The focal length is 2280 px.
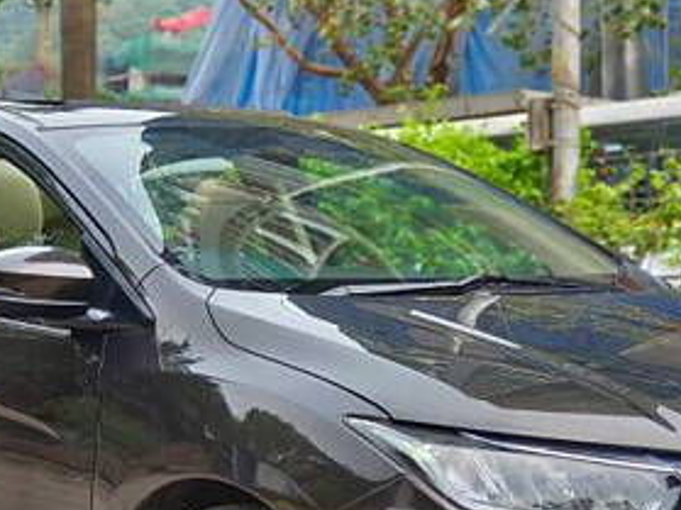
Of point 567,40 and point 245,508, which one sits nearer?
point 245,508

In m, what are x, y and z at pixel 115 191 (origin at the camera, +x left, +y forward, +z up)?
(0.51, 5.21, 0.15)

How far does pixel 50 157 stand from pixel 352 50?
64.8 ft

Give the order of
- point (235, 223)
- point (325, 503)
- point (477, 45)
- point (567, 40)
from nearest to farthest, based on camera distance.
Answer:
point (325, 503) < point (235, 223) < point (567, 40) < point (477, 45)

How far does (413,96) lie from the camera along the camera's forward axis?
2174 centimetres

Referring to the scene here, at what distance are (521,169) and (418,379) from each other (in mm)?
7873

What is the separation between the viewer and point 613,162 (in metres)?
13.0

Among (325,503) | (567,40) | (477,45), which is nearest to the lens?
(325,503)

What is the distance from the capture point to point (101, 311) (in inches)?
195

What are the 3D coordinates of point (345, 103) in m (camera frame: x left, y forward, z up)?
(-0.08, 36.01, 2.39)

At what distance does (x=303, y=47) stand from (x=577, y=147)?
20.8m

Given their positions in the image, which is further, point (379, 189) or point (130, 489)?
point (379, 189)

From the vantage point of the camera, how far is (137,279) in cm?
496

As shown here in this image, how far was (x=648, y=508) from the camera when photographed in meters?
4.18

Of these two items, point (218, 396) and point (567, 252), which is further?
point (567, 252)

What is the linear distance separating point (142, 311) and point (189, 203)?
42 cm

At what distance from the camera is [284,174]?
5.49 metres

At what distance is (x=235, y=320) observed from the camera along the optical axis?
15.5ft

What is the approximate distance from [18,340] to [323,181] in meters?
0.87

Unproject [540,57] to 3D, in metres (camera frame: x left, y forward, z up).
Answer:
(-2.12, 24.26, 2.09)

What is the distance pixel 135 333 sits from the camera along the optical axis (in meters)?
4.88

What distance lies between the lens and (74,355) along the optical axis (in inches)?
196

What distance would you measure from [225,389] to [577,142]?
772 cm
